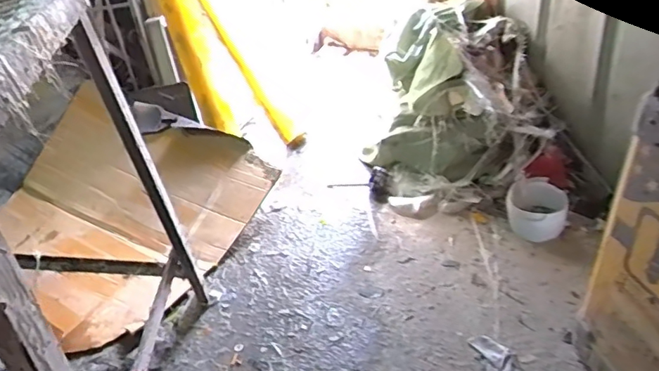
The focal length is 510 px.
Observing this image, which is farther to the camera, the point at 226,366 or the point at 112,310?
the point at 112,310

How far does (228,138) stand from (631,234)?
1.197 metres

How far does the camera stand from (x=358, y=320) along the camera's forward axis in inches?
48.34

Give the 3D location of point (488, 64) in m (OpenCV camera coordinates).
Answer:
(0.516, -0.392, 1.668)

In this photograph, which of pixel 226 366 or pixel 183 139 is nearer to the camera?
pixel 226 366

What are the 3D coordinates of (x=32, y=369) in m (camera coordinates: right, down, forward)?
(-0.277, 0.172, 0.476)

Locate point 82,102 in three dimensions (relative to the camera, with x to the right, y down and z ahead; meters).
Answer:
(-0.818, -0.274, 1.697)

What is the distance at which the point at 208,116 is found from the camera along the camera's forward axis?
182.1 centimetres

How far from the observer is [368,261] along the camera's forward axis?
137.8cm

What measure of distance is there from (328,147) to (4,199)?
1.084 m

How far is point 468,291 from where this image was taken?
1.262 meters

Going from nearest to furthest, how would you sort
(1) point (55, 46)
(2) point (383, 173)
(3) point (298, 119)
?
1. (1) point (55, 46)
2. (2) point (383, 173)
3. (3) point (298, 119)

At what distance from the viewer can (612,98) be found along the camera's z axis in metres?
1.340

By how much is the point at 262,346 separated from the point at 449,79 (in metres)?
0.925

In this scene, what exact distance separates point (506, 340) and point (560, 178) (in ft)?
1.983

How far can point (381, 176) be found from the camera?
5.329 feet

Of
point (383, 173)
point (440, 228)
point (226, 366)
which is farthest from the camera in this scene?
point (383, 173)

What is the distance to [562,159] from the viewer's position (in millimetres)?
1567

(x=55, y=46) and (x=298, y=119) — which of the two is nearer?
(x=55, y=46)

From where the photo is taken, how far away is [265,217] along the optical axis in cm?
157.6

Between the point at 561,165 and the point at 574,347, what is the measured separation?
647mm

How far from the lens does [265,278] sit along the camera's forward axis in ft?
4.504

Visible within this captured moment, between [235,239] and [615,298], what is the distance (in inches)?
38.13
